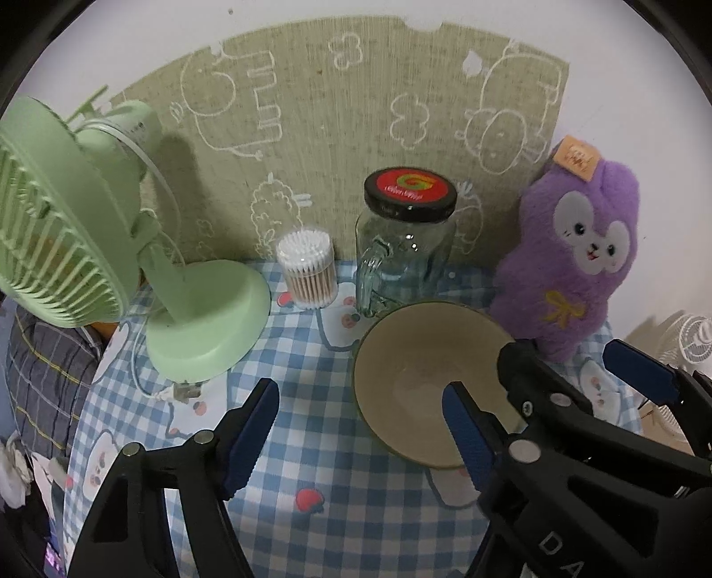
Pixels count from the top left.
Comparing the spot at (325,193) and the spot at (325,461), the more distant object is the spot at (325,193).
The spot at (462,466) lies at roughly 13.5 cm from the camera.
Measured from the camera, the spot at (306,261) is 24.4 cm away.
Measured in 3D, the distance from the spot at (306,261) to the spot at (325,193) is 8.2 cm.
Measured from the camera, the spot at (232,134) is 21.2 cm away.
